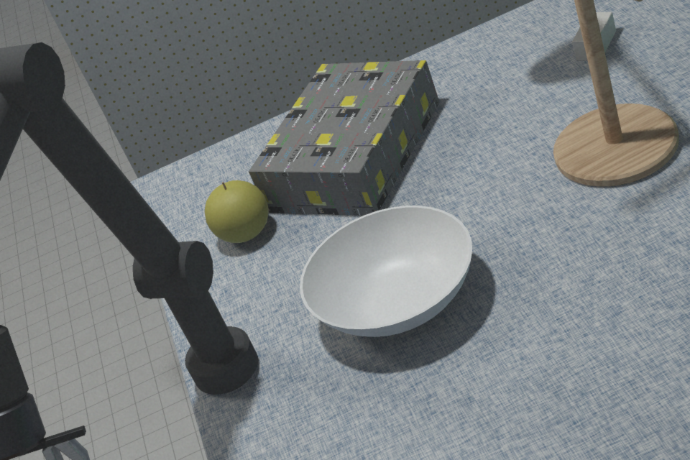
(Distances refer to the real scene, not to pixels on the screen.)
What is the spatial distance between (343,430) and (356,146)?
14.89 inches

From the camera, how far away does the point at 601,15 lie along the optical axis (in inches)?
59.90

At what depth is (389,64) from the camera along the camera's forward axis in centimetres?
152.0

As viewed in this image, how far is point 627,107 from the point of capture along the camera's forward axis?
1.385m

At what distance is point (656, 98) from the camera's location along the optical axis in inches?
55.28

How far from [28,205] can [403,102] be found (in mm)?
2315

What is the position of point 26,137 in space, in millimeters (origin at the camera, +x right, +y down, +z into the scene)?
(-1016, -295, 3863)

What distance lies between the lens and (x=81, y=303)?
3.082m

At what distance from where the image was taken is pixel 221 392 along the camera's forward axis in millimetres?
1244

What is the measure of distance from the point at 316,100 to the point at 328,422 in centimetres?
48.4

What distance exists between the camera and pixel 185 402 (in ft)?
8.782

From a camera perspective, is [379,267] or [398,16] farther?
[398,16]

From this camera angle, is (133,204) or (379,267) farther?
(379,267)

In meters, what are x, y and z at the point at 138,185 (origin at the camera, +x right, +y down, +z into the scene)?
(-0.276, -0.060, 1.616)

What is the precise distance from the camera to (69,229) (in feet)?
11.048

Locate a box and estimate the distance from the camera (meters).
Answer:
(346, 138), 1.422 meters

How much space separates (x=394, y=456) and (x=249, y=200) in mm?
409

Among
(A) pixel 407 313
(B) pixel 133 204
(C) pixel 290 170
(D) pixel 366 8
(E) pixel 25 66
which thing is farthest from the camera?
(D) pixel 366 8
